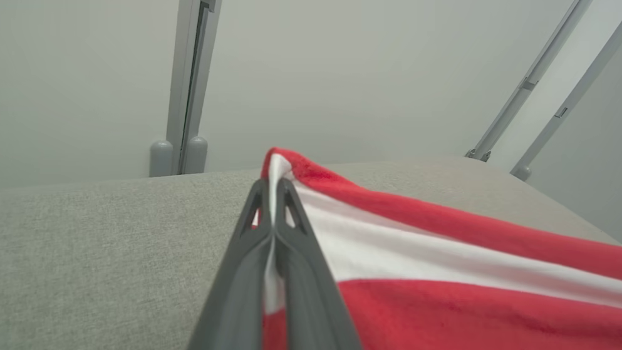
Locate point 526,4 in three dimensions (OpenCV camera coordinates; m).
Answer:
(0.580, -0.460, 0.850)

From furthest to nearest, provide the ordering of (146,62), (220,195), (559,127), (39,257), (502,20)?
(559,127) > (502,20) > (146,62) > (220,195) > (39,257)

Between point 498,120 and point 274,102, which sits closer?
point 274,102

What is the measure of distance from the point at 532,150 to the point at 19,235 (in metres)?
1.384

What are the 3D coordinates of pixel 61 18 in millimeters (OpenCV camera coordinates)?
(-318, -201, 350)

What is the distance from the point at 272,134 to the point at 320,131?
0.126 meters

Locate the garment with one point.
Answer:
(475, 300)

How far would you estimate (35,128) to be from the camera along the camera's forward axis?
1.317 feet

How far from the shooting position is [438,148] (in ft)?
3.502

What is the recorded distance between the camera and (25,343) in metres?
0.132

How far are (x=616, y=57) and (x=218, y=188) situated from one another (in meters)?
1.254

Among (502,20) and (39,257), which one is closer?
(39,257)

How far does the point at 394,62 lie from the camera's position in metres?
0.729

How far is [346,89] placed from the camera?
0.702 meters

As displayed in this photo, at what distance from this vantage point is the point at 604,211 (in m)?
1.010

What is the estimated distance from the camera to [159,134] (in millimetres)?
515

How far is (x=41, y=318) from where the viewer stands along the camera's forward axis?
14.3 centimetres

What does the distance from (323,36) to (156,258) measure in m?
0.524
